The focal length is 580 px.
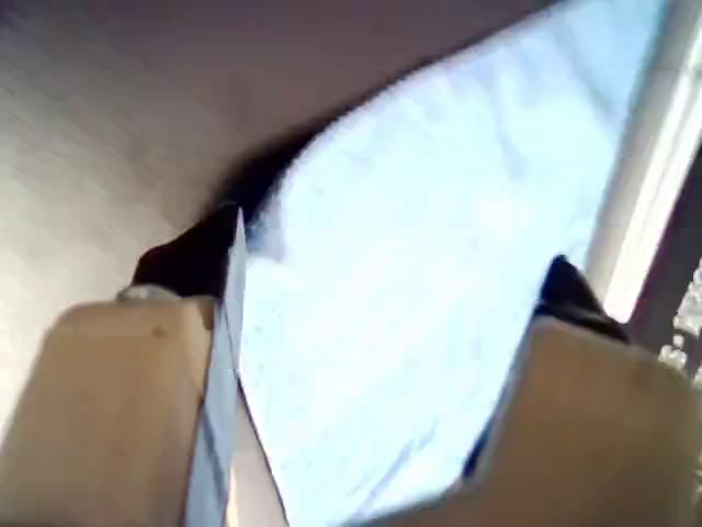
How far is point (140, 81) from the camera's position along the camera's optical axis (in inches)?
4.45

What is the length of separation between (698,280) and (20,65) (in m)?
0.683

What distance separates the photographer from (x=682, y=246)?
0.600 meters

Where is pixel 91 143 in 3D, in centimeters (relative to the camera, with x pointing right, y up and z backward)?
(-4.6, 2.5, -11.3)

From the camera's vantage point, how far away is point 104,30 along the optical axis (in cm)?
10.5

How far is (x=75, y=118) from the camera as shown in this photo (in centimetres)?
10.9

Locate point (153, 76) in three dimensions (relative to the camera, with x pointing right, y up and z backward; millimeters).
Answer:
(-34, 39, -114)

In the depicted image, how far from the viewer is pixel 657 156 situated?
18.65 inches

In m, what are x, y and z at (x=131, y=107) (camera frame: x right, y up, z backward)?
(-0.038, 0.033, -0.114)

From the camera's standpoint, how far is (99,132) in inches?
4.46

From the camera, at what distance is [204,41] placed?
0.384ft

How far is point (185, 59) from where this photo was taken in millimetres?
116

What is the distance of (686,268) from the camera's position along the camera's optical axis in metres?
0.612

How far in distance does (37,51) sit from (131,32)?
0.67 inches
